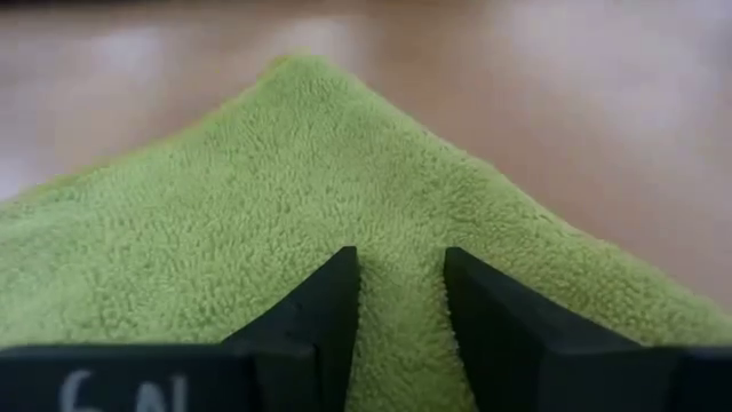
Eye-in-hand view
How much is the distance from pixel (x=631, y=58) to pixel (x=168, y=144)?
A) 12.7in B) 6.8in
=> B) 6.8in
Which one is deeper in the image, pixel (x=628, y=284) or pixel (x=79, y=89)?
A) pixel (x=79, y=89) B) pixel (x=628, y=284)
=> A) pixel (x=79, y=89)
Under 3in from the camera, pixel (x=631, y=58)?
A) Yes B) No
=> B) No
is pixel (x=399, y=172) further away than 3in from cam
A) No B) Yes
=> B) Yes
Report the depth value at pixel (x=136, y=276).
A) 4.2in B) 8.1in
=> A) 4.2in
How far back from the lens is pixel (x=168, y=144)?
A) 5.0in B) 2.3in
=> A) 5.0in
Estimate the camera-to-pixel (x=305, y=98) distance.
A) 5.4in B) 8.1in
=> A) 5.4in
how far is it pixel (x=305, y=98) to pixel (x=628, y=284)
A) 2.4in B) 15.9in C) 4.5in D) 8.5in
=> C) 4.5in
